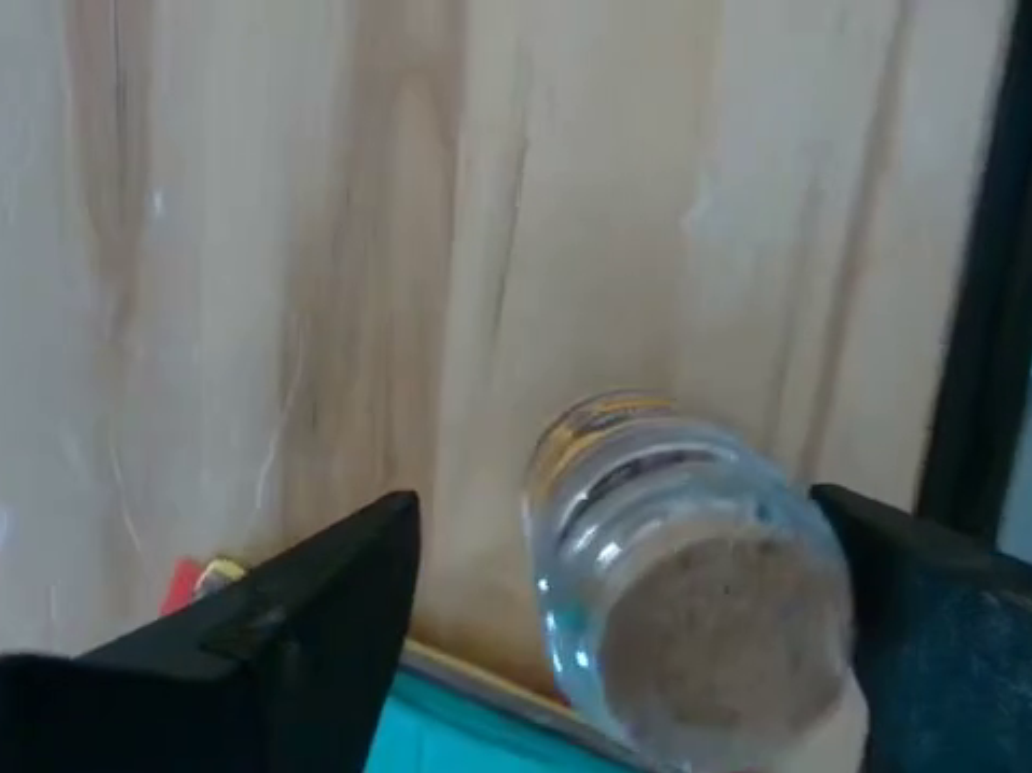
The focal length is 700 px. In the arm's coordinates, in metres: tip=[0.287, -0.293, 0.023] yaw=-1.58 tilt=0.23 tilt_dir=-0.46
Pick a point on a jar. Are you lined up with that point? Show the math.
Jar: at (699, 582)
Where the gripper would land: (605, 514)
Gap right in the image ~ 0.006 m
Gap up in the image ~ 0.001 m
Image right, in the arm's axes = (cos(yaw), sin(yaw)) = (cos(-1.58), sin(-1.58)) = (-0.009, -1.000)
Image up, in the arm's axes = (-sin(yaw), cos(yaw)) = (1.000, -0.009)
Move = gap right * image right + gap up * image up = 0.006 * (-0.009, -1.000) + 0.001 * (1.000, -0.009) = (0.001, -0.006) m
New position = tip + move = (0.287, -0.293) + (0.001, -0.006) = (0.288, -0.299) m
Distance to move = sqrt(0.001**2 + (-0.006)**2) = 0.006 m
Lined up (within 0.02 m)? 0.006 < 0.02, so yes
